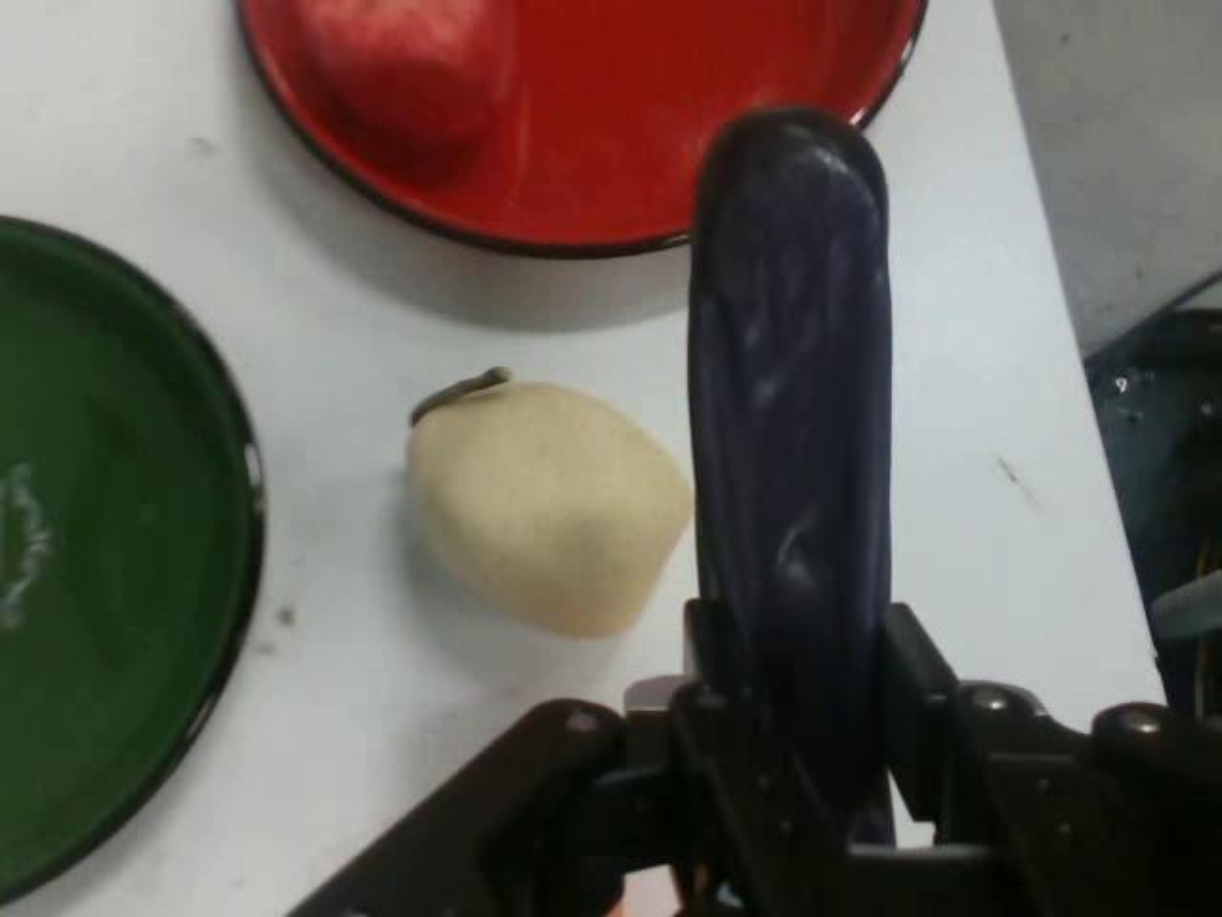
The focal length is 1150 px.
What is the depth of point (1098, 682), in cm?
36.5
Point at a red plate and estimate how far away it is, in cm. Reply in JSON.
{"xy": [652, 153], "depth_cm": 41.2}
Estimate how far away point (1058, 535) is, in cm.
37.7
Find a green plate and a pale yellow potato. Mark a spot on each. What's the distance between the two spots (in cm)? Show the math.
Green plate: pixel (113, 574), depth ~ 37.5 cm
Pale yellow potato: pixel (550, 505), depth ~ 32.1 cm
Gap in the image plane ~ 14.6 cm
Depth gap = 37.5 - 32.1 = 5.4 cm
Total distance = sqrt(gap in the image plane**2 + depth gap**2) = sqrt(14.6**2 + 5.4**2) = 15.6 cm
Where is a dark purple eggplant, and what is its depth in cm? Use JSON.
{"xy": [791, 438], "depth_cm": 17.1}
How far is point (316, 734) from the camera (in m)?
0.364
